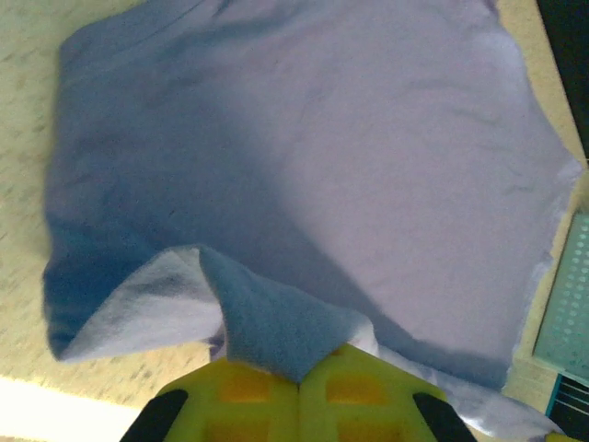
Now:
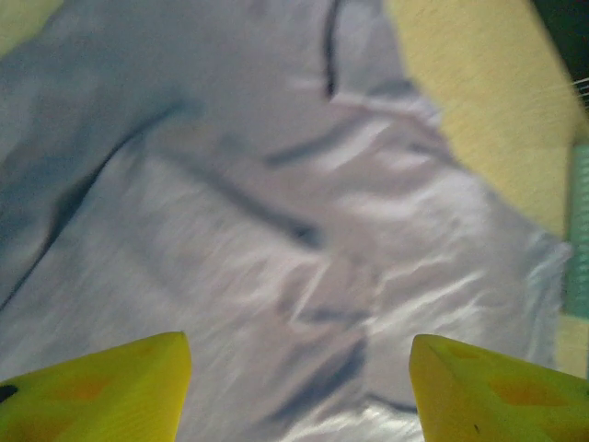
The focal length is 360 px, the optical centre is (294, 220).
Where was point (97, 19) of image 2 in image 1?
[259, 46]
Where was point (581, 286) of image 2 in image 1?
[553, 334]
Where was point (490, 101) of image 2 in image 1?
[509, 158]
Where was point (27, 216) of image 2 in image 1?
[195, 158]
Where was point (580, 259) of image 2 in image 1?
[558, 311]
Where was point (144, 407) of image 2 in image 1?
on the gripper
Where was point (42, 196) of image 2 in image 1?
[205, 148]
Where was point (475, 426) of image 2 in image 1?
on the gripper
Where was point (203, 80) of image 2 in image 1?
[309, 96]
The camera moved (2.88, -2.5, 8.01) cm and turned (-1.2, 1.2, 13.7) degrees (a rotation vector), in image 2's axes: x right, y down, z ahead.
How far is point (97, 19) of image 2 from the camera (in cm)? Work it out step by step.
Same point in image 1: (259, 46)
Lens distortion: small
Without the rotation = (259, 46) rotated by (1.2, -1.2, -13.7) degrees = (209, 50)
Parallax in x = 209 - 97 = 112 px
Pixels from centre = 209 - 294 = -85 px
Depth = (focal length * move right - pixels from centre * move ahead) / parallax = (360 * 2.88 - (-85) * 8.01) / 112 = (1036.8 - (-680.85)) / 112 = 1717.65 / 112 = 15.3 cm
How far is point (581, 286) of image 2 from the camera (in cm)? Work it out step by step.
Same point in image 1: (553, 334)
Lens distortion: small
Without the rotation = (553, 334) rotated by (1.2, -1.2, -13.7) degrees = (559, 262)
Parallax in y = 262 - 286 = -24 px
Pixels from centre = 262 - 220 = 42 px
Depth = (focal length * move down - pixels from centre * move ahead) / parallax = (360 * (-2.5) - 42 * 8.01) / (-24) = (-900 - 336.42) / (-24) = -1236.42 / (-24) = 51.5 cm
